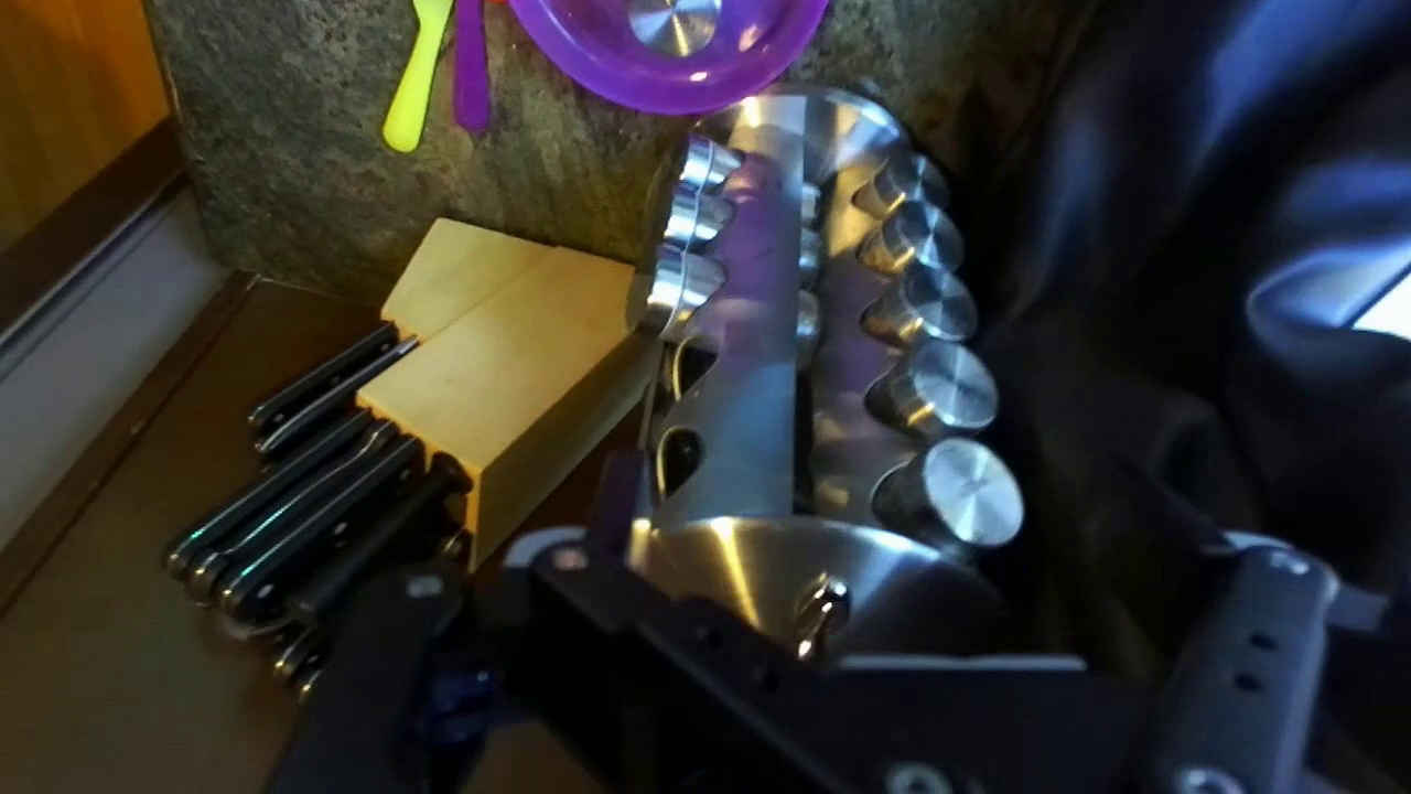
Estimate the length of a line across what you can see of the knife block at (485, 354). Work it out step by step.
Real size ≈ 17.6 cm
Edges: (401, 274), (588, 452)
Apparent size = sqrt((588 - 401)^2 + (452 - 274)^2) = 258 px
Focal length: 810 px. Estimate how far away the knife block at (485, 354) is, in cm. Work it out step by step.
Distance = focal length * real size / apparent size = 810 * 17.6 / 258 = 55.3 cm
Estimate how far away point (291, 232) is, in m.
0.63
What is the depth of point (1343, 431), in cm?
31.6
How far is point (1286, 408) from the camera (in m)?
0.34
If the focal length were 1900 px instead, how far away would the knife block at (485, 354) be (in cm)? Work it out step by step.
Distance = focal length * real size / apparent size = 1900 * 17.6 / 258 = 129.6 cm
